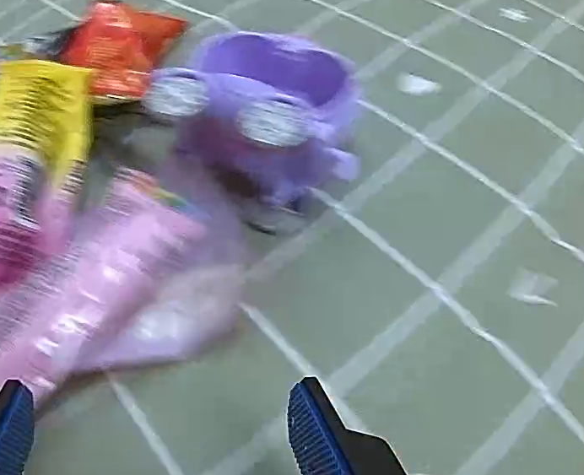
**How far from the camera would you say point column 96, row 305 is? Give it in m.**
I'd say 0.156 metres.

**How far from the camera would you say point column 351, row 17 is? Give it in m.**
I'd say 0.269 metres.

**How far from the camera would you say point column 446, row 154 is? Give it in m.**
I'd say 0.204 metres.

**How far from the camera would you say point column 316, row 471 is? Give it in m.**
I'd say 0.096 metres.

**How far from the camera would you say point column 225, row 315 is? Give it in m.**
I'd say 0.171 metres.

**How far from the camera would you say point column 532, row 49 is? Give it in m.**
I'd say 0.243 metres.

